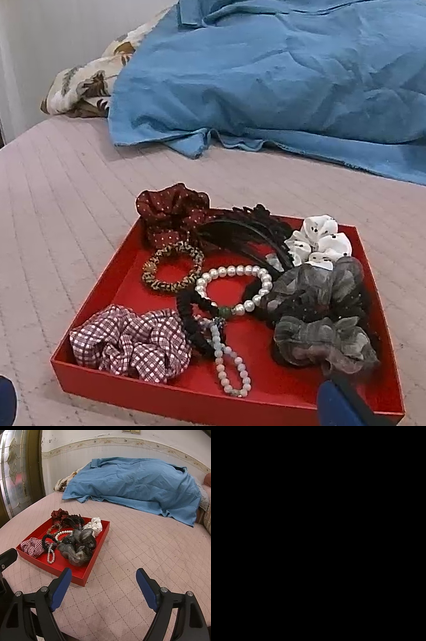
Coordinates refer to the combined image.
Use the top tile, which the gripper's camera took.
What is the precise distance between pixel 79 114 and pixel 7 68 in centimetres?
53.5

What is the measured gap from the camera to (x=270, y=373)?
242mm

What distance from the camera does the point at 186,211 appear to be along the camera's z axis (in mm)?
371

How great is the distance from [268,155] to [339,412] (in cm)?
58.4

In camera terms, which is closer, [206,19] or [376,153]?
[376,153]

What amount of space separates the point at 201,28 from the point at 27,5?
632mm

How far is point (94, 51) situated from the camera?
3.292ft

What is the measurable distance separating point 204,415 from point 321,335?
0.092 metres

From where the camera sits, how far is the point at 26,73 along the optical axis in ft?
3.505

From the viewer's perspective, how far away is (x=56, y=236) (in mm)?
402

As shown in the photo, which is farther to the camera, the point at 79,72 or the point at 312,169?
the point at 79,72

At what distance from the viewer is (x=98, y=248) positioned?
0.381 metres

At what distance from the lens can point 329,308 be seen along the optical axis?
0.829 feet

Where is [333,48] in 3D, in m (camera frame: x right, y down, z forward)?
(0.248, -0.337, 0.641)

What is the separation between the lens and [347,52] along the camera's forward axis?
0.615m

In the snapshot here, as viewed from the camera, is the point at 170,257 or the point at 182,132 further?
the point at 182,132

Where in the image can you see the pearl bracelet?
[235, 285]

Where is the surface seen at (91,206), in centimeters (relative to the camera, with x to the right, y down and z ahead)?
(-16.5, -1.2, 47.1)
